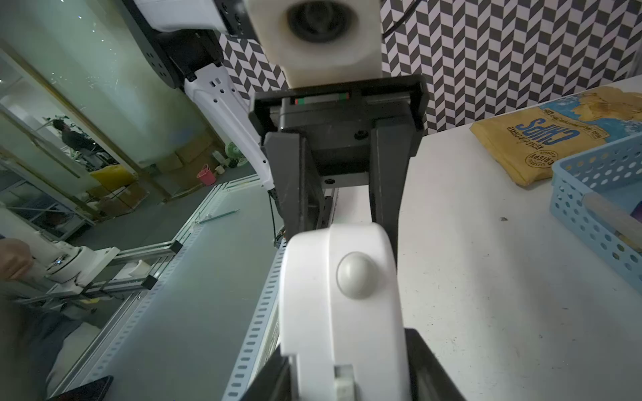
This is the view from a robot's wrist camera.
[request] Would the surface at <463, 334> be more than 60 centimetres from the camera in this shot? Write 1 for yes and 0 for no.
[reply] 0
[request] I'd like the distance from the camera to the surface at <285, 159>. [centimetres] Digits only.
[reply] 12.7
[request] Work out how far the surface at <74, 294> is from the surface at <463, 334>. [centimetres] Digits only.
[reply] 92.3
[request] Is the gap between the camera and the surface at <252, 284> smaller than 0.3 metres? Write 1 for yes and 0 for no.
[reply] 0
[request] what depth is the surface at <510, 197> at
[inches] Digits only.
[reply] 15.2
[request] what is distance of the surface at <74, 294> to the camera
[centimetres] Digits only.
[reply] 61.0
